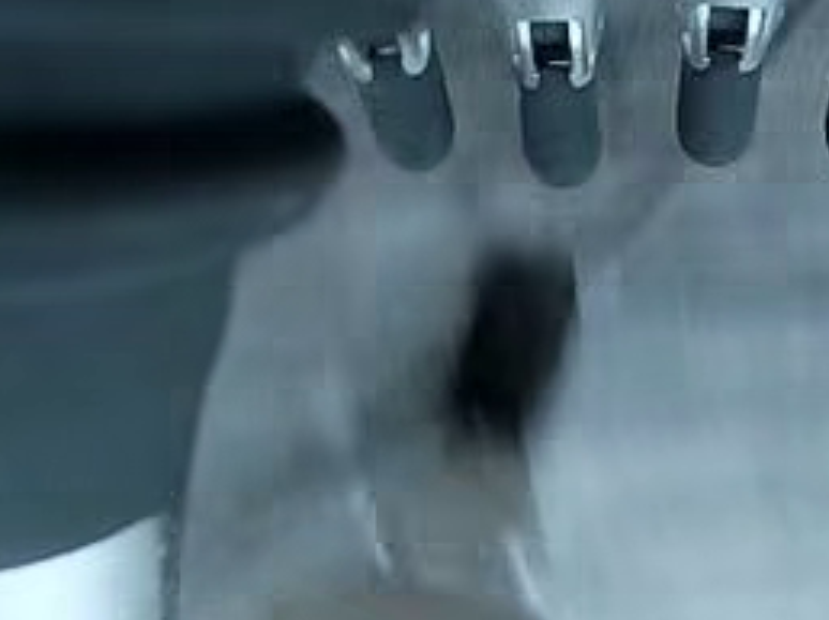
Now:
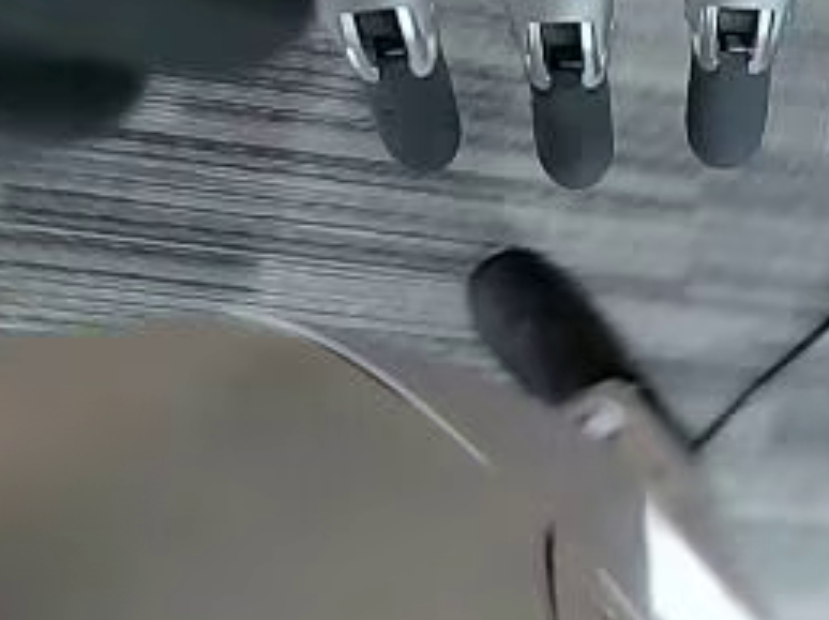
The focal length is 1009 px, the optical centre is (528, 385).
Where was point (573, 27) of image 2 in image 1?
on the gripper
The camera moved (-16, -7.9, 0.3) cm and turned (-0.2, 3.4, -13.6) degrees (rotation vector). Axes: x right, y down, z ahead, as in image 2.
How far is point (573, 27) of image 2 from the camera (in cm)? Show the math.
Same point in image 1: it moves with the camera, so can't triangulate
Estimated depth ≈ 14.2 cm
